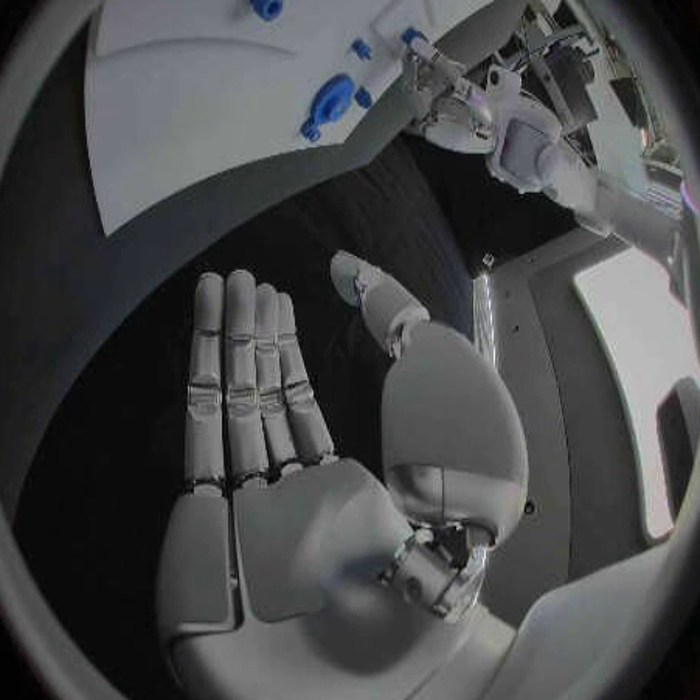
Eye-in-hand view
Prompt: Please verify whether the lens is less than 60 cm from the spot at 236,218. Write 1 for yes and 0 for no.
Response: 1

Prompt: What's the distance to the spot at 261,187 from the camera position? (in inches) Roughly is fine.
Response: ~11 in

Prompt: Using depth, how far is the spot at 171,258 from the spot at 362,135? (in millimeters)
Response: ~459 mm

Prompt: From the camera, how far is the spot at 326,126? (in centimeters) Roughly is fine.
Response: ~24 cm

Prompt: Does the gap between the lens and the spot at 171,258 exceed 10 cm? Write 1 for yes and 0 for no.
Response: 1

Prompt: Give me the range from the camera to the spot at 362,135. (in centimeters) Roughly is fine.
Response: ~40 cm

